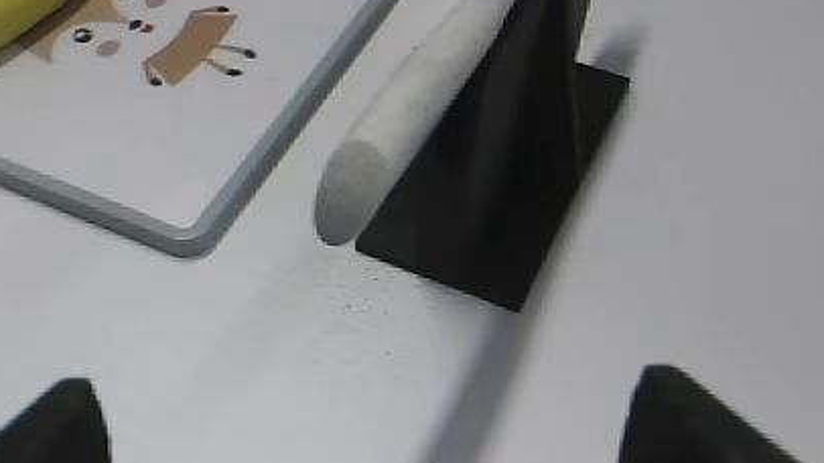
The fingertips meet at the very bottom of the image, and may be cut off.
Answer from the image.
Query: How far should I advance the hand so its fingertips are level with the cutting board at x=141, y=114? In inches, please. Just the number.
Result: 13.8
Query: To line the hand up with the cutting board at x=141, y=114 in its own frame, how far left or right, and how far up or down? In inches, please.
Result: left by 4.0 / down by 2.5
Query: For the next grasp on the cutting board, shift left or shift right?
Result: left
